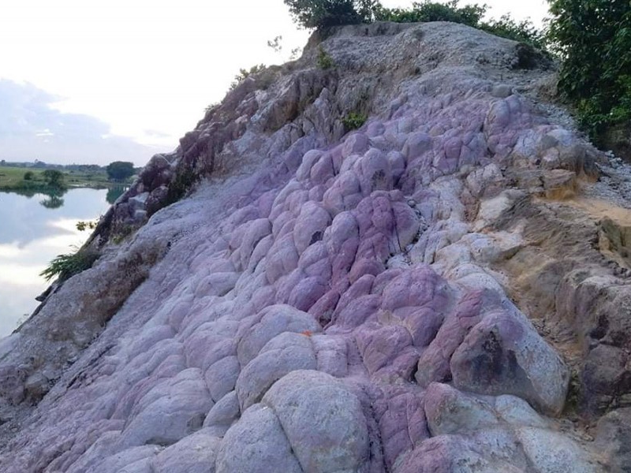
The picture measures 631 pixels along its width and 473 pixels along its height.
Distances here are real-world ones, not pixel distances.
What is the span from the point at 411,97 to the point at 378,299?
22.7 feet

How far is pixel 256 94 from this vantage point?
16.6 m

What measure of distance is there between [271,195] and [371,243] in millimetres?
4411

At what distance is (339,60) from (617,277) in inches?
470

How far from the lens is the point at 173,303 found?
32.9ft

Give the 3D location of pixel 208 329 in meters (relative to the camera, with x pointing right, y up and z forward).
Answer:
(-1.69, -1.47, 8.13)

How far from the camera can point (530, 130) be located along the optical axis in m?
8.57

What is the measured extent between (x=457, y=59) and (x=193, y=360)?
9.60 m

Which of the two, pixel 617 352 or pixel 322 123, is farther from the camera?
pixel 322 123

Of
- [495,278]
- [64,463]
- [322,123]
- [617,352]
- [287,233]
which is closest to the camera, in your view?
[617,352]

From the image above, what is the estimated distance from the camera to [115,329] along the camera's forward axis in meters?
11.4

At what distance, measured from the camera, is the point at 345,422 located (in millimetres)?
4735

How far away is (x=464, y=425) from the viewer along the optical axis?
14.9 feet

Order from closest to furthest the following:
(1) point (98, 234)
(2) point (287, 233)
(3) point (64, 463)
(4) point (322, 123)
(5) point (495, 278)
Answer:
1. (5) point (495, 278)
2. (3) point (64, 463)
3. (2) point (287, 233)
4. (4) point (322, 123)
5. (1) point (98, 234)

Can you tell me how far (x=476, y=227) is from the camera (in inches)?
287

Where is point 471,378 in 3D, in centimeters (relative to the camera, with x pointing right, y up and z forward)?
(148, -135, 492)

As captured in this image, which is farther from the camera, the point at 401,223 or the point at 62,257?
the point at 62,257

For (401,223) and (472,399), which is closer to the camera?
(472,399)

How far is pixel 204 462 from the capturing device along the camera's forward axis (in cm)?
512

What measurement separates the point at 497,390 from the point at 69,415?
24.8 ft

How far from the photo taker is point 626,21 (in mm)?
9029

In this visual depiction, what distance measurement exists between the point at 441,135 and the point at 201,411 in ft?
21.1

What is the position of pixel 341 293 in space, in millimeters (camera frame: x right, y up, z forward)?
(370, -802, 7221)
